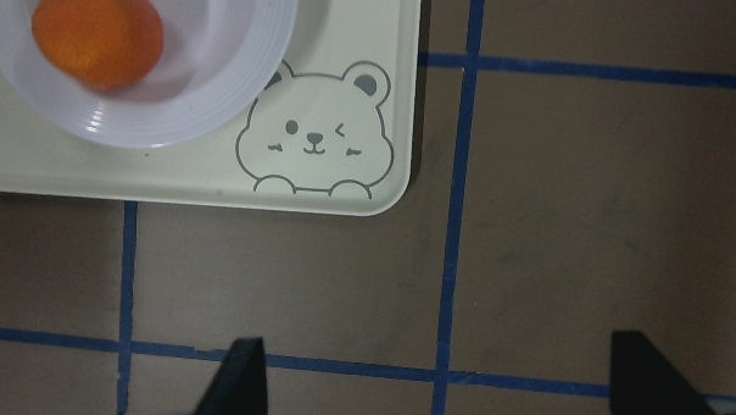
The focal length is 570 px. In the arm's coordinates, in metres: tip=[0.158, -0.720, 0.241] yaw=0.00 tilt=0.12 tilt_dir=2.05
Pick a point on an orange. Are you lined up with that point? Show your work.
Orange: pixel (95, 27)
Going straight down, the gripper lands at: (429, 218)
Gap right in the image ≈ -0.205 m
Gap up in the image ≈ 0.133 m
Image right, in the arm's axes = (cos(yaw), sin(yaw)) = (cos(0.00), sin(0.00)) = (1.000, 0.000)
Image up, in the arm's axes = (-sin(yaw), cos(yaw)) = (0.000, 1.000)
Move = gap right × image right + gap up × image up = -0.205 × (1.000, 0.000) + 0.133 × (0.000, 1.000) = (-0.205, 0.133) m
Target = tip + move = (0.158, -0.720) + (-0.205, 0.133) = (-0.047, -0.587) m
Distance to move = √((-0.205)² + 0.133²) = 0.244 m
Lined up (within 0.02 m)? 0.244 ≥ 0.02, so no
